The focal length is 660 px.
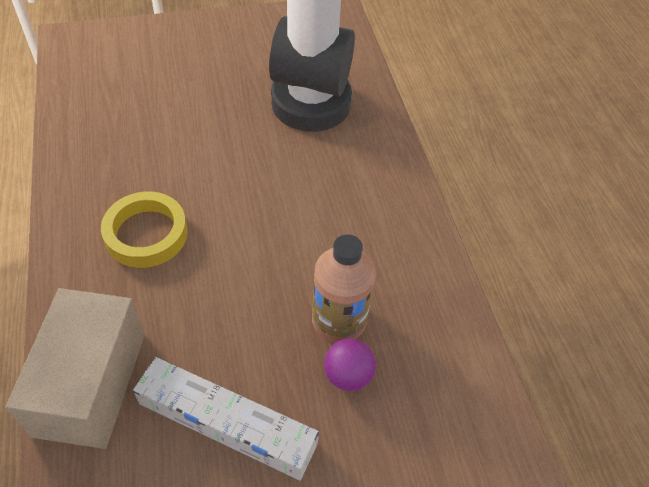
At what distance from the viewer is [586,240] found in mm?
1755

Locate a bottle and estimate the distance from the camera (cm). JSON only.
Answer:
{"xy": [342, 290], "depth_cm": 69.1}

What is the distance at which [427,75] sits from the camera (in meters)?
2.123

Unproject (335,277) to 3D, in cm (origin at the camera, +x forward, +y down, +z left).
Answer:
(68.8, 3.6, -1.1)

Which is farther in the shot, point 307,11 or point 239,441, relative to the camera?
point 307,11

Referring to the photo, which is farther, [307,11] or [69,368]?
[307,11]

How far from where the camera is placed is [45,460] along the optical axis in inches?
26.87

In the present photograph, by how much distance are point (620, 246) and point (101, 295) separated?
4.777ft

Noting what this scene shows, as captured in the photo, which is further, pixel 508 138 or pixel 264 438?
pixel 508 138

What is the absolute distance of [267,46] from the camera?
109.3cm

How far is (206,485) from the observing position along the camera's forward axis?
674mm

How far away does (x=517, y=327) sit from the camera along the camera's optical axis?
159.1 centimetres

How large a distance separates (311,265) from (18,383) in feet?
1.178

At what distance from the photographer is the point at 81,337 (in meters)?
0.677

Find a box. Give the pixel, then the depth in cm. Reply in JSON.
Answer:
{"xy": [78, 368], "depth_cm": 65.7}

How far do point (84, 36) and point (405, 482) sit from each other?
33.65 inches

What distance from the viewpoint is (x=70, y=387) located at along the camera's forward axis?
645 mm

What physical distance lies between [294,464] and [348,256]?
21.2 cm

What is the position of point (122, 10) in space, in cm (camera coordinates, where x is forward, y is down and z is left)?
(225.7, -78.9, 68.5)
